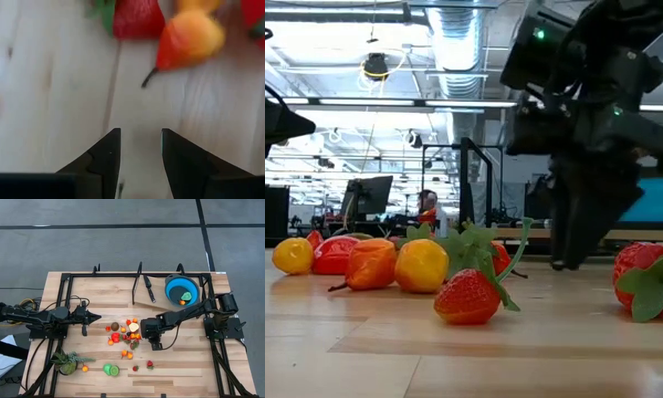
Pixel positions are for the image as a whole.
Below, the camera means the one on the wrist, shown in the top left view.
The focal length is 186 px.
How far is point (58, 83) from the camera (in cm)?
12.4
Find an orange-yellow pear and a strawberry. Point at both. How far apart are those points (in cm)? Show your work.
Orange-yellow pear: pixel (189, 37), depth ≈ 8.9 cm
Strawberry: pixel (135, 16), depth ≈ 9.3 cm
Offset in the image plane ≈ 2.8 cm
Depth offset = 9.3 - 8.9 = 0.4 cm
Straight-line distance = sqrt(offset in the image plane^2 + depth offset^2) = sqrt(2.8^2 + 0.4^2) = 2.8 cm
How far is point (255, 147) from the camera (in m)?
0.11
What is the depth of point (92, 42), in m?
0.12
